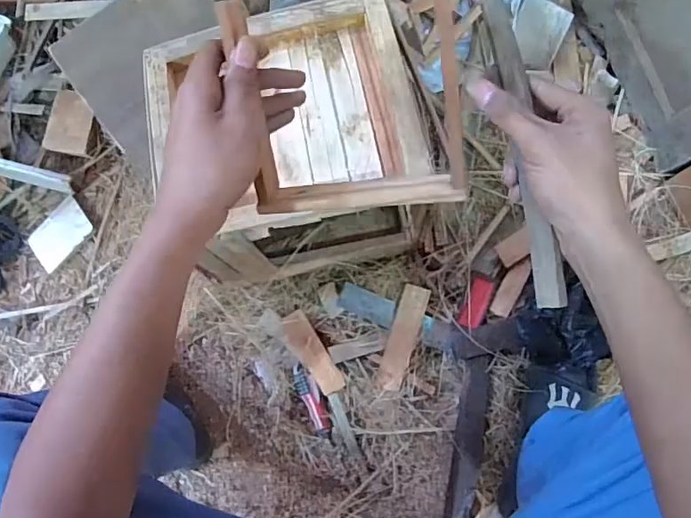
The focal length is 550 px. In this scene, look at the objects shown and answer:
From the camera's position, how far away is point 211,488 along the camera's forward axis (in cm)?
77.3

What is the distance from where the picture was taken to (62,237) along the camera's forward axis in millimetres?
856

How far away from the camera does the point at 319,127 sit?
589 mm

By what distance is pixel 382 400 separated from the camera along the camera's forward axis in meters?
0.748

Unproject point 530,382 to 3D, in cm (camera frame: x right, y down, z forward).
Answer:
(26.3, 17.4, 73.5)

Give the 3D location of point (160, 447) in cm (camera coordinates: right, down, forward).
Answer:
(-22.6, 23.3, 62.3)

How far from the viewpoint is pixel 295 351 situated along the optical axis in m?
0.769

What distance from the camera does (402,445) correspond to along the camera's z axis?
74.8 cm

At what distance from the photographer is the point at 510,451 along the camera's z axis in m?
0.726

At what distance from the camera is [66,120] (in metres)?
0.863

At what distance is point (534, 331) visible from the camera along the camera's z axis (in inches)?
25.89
